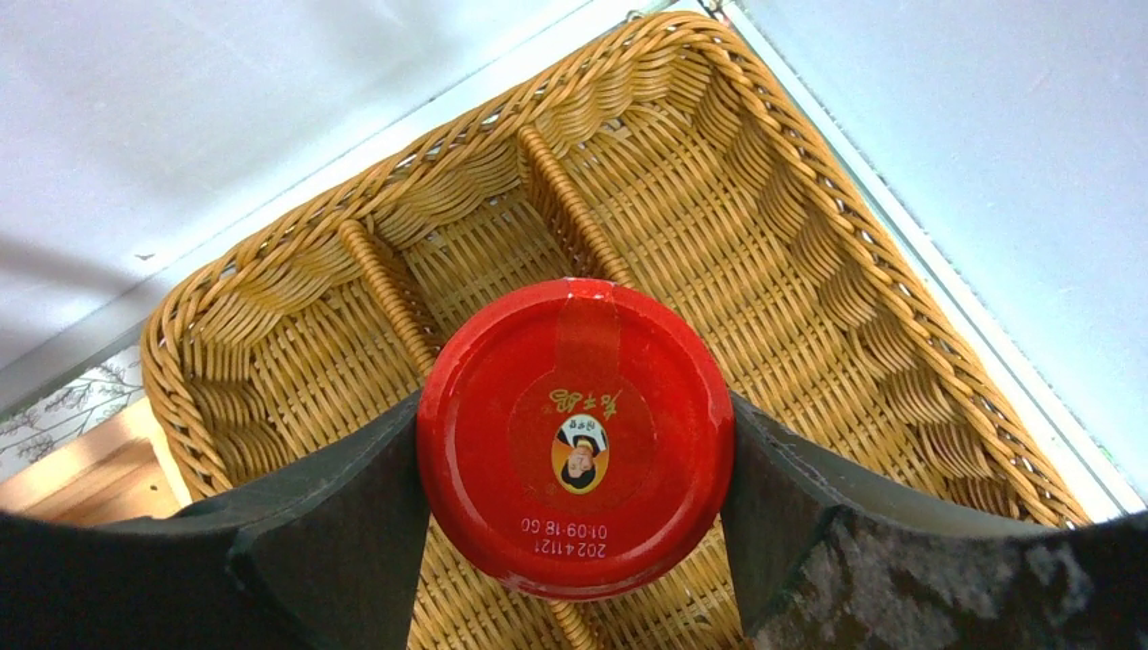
Figure out whether the wicker basket at (643,175) or the red-lidded jar at (576,409) is nearer the camera.
the red-lidded jar
What's the grasp width for the red-lidded jar at (576,409)?
2.5 inches
How much is the distance from the red-lidded jar at (576,409) to the wicker basket at (643,175)?
8.4 inches
